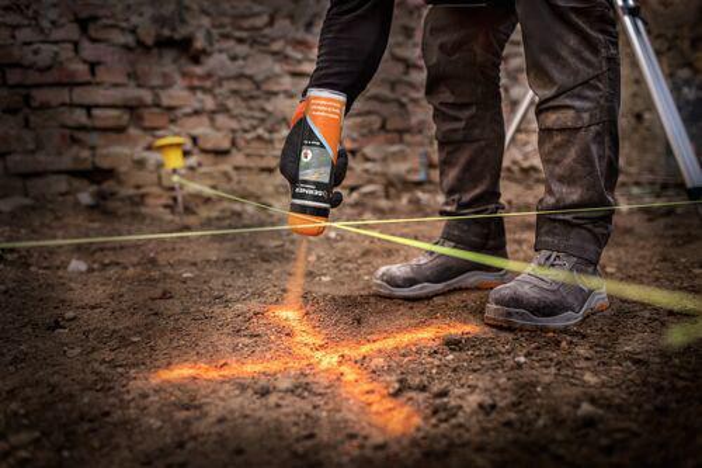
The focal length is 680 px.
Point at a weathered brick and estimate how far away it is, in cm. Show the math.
Position in the image: (49, 162)
Edge pixels: (7, 165), (91, 160)
Size in the image = sqrt((91 - 7)^2 + (165 - 160)^2) = 84 px
Physical size: about 24.5 cm
Depth = focal length * physical size / size in the image = 680 * 24.5 / 84 = 198.3 cm
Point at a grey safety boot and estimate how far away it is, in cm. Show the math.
Position in the image: (437, 276)
Edge pixels: (374, 281), (506, 271)
Size in the image = sqrt((506 - 374)^2 + (281 - 271)^2) = 132 px
Physical size: about 24.3 cm
Depth = focal length * physical size / size in the image = 680 * 24.3 / 132 = 125.2 cm
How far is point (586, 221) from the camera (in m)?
1.078
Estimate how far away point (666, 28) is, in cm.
213.2
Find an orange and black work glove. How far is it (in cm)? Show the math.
Position in the image: (299, 153)
Edge pixels: (292, 117), (330, 207)
Size in the image = sqrt((330 - 292)^2 + (207 - 117)^2) = 98 px
Physical size: about 15.6 cm
Depth = focal length * physical size / size in the image = 680 * 15.6 / 98 = 108.2 cm
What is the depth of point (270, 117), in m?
2.151
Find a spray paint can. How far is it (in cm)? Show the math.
Position in the image: (316, 160)
Edge pixels: (305, 235), (327, 90)
Size in the image = sqrt((327 - 305)^2 + (235 - 90)^2) = 147 px
Physical size: about 23.2 cm
Depth = focal length * physical size / size in the image = 680 * 23.2 / 147 = 107.3 cm
